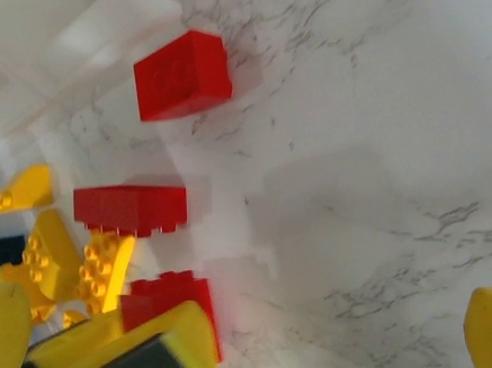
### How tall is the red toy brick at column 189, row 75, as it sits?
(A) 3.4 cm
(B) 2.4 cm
B

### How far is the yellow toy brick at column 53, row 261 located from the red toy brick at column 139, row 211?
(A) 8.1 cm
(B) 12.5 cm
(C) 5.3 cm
B

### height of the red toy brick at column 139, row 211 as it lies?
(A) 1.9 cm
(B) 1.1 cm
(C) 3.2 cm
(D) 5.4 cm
C

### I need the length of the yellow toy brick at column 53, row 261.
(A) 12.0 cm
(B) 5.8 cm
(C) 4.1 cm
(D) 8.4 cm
B

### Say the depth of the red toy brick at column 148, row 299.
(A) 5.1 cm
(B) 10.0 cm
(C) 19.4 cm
C

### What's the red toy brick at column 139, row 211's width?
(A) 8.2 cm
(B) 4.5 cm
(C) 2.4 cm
C

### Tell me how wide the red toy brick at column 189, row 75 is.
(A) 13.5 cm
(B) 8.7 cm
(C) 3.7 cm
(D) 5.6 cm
C

